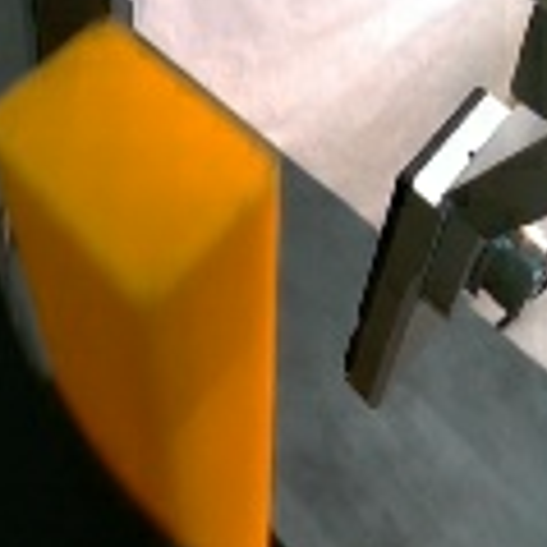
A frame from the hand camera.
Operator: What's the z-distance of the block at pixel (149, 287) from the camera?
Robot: 111 mm
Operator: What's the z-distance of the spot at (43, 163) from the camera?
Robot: 124 mm
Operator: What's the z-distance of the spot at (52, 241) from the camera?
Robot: 124 mm
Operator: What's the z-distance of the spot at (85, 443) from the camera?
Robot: 161 mm
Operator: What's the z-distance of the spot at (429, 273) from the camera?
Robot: 116 mm
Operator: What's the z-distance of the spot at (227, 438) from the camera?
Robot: 148 mm
